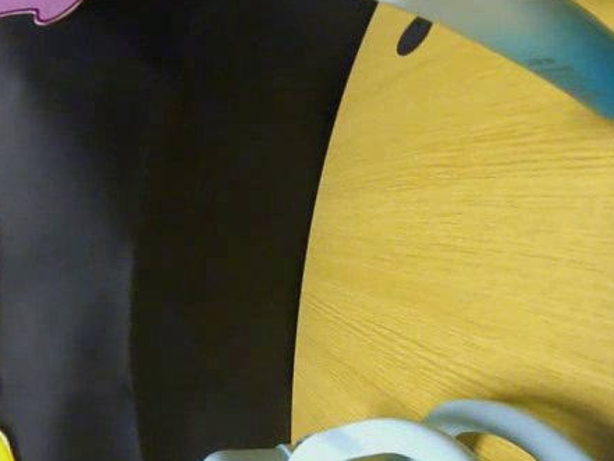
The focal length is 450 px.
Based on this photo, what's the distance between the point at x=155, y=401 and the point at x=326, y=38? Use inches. distance from the point at x=155, y=401 to the point at x=326, y=38 is roughly 17.3 inches
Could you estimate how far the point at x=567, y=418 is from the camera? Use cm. Measured from the camera, the point at x=567, y=418 is 14.0 centimeters away.
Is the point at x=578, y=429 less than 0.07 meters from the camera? No.
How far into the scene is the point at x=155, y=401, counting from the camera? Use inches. The range from the camera to the point at x=155, y=401 is 15.4 inches.
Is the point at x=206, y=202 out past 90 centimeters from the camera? No.
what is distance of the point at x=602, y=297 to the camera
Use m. The point at x=602, y=297 lies at roughly 0.139 meters from the camera.
